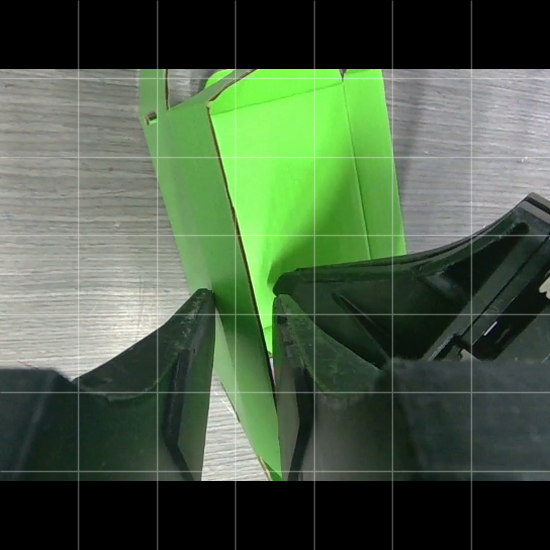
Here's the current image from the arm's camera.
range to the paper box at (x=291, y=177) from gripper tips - 9.3cm
